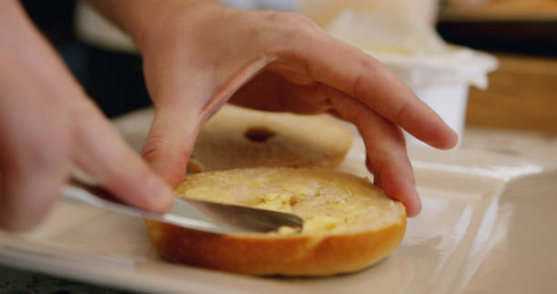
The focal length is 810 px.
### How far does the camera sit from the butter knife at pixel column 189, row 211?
31.2 centimeters

